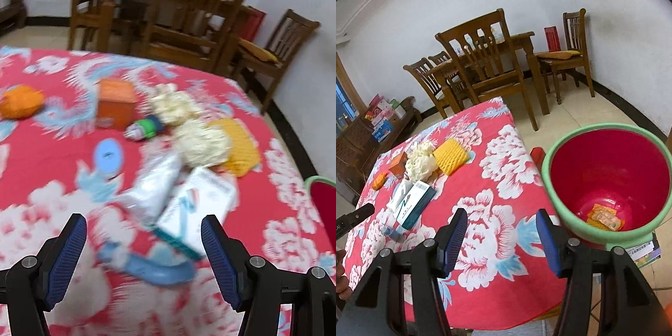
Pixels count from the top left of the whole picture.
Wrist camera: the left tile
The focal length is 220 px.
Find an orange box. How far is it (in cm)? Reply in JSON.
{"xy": [115, 104], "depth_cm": 23.6}
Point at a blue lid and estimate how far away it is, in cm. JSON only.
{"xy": [109, 155], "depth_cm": 23.4}
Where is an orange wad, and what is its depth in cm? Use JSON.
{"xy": [20, 102], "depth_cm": 22.9}
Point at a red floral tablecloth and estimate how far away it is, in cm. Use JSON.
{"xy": [15, 187], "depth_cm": 18.1}
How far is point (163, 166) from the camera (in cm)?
20.3
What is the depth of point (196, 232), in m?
0.174
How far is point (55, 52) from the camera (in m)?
0.378
